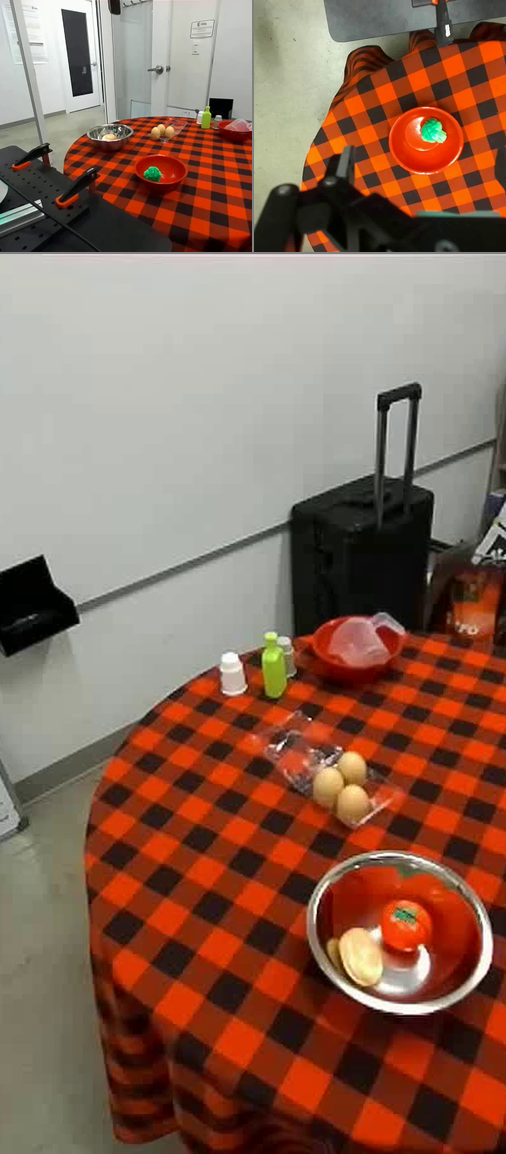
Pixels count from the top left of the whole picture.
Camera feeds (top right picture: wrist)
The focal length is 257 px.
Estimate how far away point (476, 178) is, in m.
0.65
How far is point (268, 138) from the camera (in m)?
1.70
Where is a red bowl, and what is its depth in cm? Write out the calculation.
Pixel: (421, 162)
Edges: (395, 160), (456, 119)
Size in the image = √((456 - 395)² + (160 - 119)²) = 73 px
Real size ≈ 16.9 cm
Depth = focal length × real size / size in the image = 257 × 16.9 / 73 = 59.5 cm
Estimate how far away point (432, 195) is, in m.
0.68
